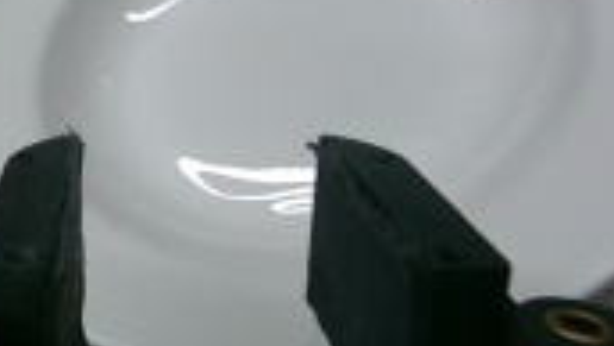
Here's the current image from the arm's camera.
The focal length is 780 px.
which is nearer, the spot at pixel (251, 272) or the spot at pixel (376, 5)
the spot at pixel (251, 272)
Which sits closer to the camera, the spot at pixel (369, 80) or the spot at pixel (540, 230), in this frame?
the spot at pixel (540, 230)
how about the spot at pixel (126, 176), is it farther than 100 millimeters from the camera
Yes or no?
yes
